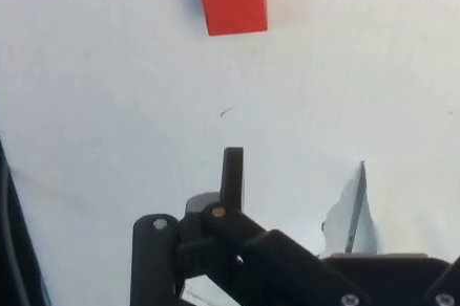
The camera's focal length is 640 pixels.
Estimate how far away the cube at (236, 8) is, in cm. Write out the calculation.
Real span ≈ 5.1 cm
Endpoints: (202, 11), (266, 7)
Span in the image = √((266 - 202)² + (11 - 7)²) = 64 px
Depth = focal length · real span / span in the image = 640 · 5.1 / 64 = 51.0 cm
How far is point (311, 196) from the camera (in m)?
0.72
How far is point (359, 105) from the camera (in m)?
0.63
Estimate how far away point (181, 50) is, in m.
0.59
